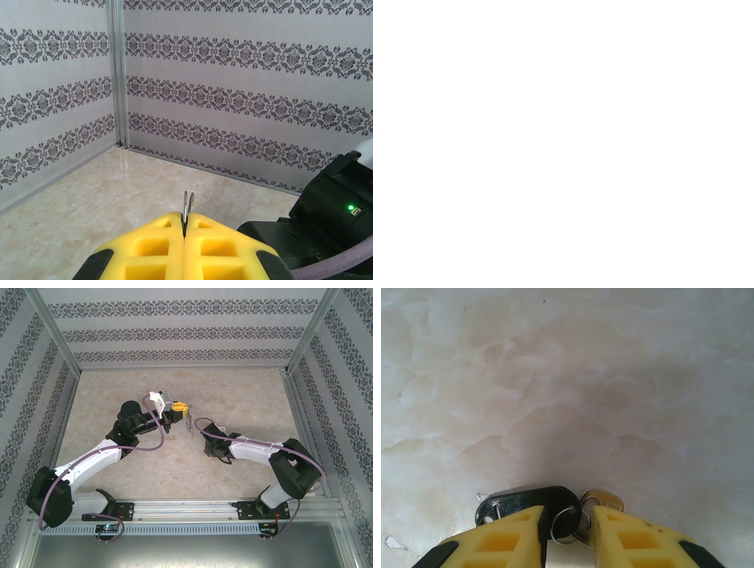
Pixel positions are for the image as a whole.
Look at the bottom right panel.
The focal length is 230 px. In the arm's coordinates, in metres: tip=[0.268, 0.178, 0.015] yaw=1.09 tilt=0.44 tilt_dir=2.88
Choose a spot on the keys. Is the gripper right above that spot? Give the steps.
Keys: at (527, 499)
Where the gripper would land: (570, 512)
Error right in the image ≈ -0.018 m
Error up in the image ≈ 0.005 m
Image right, in the arm's axes = (cos(yaw), sin(yaw)) = (cos(1.09), sin(1.09)) = (0.462, 0.887)
Image up, in the arm's axes = (-sin(yaw), cos(yaw)) = (-0.887, 0.462)
Move = error right × image right + error up × image up = -0.018 × (0.462, 0.887) + 0.005 × (-0.887, 0.462) = (-0.013, -0.014) m
Goal = tip + move = (0.268, 0.178) + (-0.013, -0.014) = (0.255, 0.164) m
Distance to move = √((-0.013)² + (-0.014)²) = 0.019 m
Lined up (within 0.02 m)? 0.019 < 0.02, so yes
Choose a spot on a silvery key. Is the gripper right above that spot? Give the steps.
Silvery key: at (607, 498)
Where the gripper would land: (570, 512)
Error right in the image ≈ 0.016 m
Error up in the image ≈ 0.005 m
Image right, in the arm's axes = (cos(yaw), sin(yaw)) = (cos(1.09), sin(1.09)) = (0.462, 0.887)
Image up, in the arm's axes = (-sin(yaw), cos(yaw)) = (-0.887, 0.462)
Move = error right × image right + error up × image up = 0.016 × (0.462, 0.887) + 0.005 × (-0.887, 0.462) = (0.003, 0.017) m
Goal = tip + move = (0.268, 0.178) + (0.003, 0.017) = (0.271, 0.195) m
Distance to move = √(0.003² + 0.017²) = 0.017 m
Lined up (within 0.02 m)? 0.017 < 0.02, so yes
